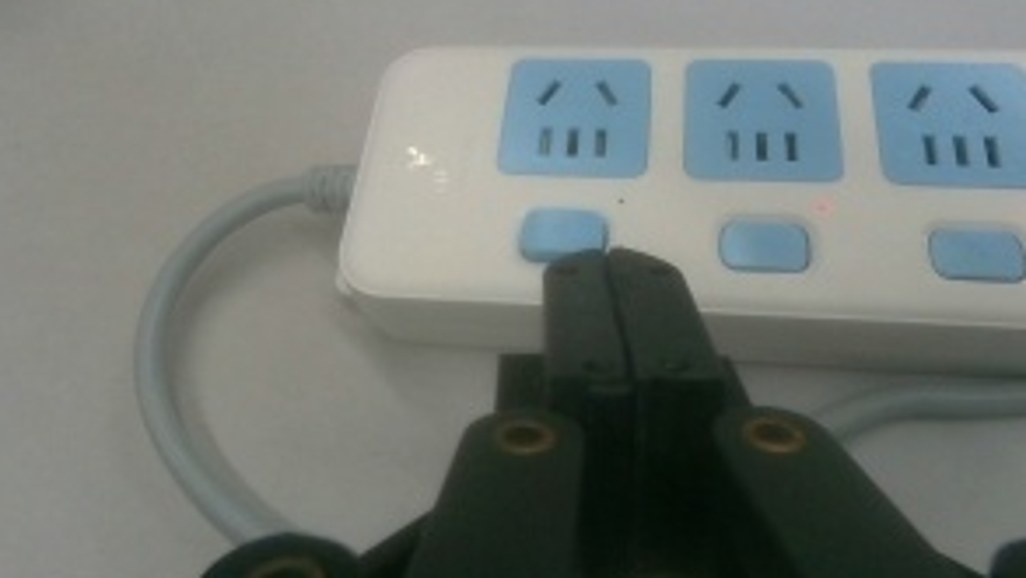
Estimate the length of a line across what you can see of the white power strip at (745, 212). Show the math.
True size ≈ 7.3 cm
Opposite edges: (745, 357), (747, 49)
Apparent size = sqrt((747 - 745)^2 + (357 - 49)^2) = 308 px
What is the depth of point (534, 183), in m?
0.17
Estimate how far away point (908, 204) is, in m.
0.16
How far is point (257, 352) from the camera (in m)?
0.19
